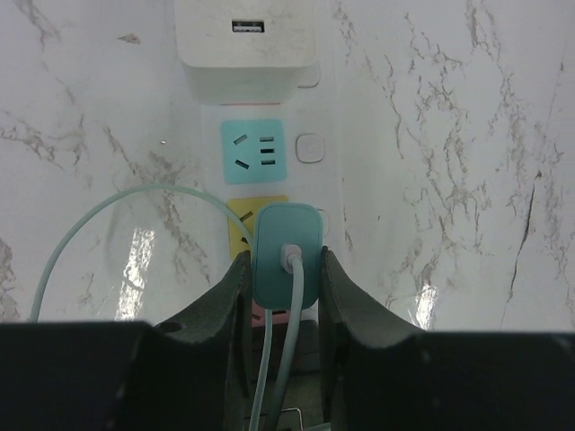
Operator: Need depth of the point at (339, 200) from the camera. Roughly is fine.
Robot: Roughly 9 in from the viewpoint.
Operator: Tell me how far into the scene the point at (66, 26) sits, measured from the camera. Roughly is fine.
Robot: Close to 8 in.
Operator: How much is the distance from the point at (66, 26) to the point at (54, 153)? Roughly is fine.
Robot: Around 3 in, point to point.
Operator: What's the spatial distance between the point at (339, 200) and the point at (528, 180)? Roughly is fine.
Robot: About 6 in.
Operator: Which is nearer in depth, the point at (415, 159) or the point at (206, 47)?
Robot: the point at (206, 47)
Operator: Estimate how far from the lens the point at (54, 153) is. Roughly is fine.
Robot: 8 in or so.
